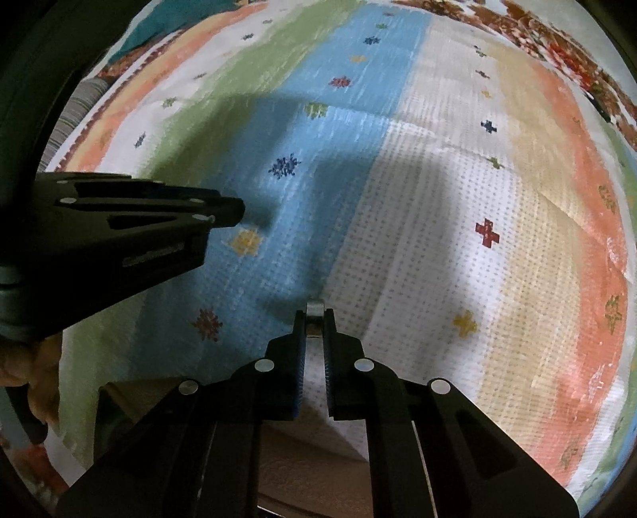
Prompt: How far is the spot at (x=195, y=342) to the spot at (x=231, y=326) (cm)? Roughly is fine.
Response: 3 cm

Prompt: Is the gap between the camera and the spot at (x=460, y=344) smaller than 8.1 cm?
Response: no

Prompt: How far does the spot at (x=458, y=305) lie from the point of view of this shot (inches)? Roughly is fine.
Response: 5 in

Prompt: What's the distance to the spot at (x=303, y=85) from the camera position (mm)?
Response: 187 mm

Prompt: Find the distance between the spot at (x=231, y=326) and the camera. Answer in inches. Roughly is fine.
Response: 5 in

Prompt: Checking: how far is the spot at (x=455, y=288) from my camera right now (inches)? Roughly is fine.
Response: 5 in

